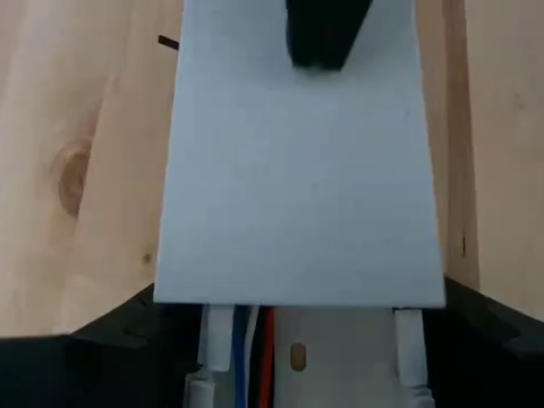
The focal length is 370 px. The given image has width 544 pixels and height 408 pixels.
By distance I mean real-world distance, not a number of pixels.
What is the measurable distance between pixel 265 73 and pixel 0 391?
6.8cm

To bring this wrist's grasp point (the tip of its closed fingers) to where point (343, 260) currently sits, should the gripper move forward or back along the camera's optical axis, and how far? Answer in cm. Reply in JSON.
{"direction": "back", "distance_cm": 4.0}

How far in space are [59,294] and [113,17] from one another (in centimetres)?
11.2

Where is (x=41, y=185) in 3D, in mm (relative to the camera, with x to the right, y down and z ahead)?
(-86, -7, 135)

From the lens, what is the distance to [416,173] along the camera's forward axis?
7.3 cm

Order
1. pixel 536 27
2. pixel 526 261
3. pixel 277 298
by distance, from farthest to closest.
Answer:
1. pixel 536 27
2. pixel 526 261
3. pixel 277 298

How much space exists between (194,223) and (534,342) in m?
0.06

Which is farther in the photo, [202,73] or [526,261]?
[526,261]

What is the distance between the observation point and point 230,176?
2.90 inches

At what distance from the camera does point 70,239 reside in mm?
127

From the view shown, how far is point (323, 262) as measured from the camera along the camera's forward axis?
6.9cm

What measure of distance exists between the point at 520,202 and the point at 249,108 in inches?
3.34

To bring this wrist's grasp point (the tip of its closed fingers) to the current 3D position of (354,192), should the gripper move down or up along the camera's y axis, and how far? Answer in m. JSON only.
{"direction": "up", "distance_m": 0.023}

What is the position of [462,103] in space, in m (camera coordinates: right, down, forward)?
(0.062, -0.033, 0.120)

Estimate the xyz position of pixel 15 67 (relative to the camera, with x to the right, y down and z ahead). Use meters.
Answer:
(-0.107, -0.057, 0.151)

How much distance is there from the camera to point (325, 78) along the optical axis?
0.08 meters

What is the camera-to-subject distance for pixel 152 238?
0.12 meters

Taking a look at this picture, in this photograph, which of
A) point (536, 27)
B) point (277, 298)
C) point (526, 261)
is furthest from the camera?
point (536, 27)

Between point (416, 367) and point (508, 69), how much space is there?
10.2cm

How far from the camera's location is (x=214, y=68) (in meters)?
0.08

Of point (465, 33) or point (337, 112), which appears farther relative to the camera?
point (465, 33)

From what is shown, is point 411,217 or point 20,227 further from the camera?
point 20,227

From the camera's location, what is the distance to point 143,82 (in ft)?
0.46

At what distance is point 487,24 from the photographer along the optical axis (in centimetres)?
12.6

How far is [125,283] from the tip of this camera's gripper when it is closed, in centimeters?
5.9

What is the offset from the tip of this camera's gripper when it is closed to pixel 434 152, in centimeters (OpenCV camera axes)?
(4.2, -3.7, 0.7)

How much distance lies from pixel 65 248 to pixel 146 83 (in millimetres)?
68
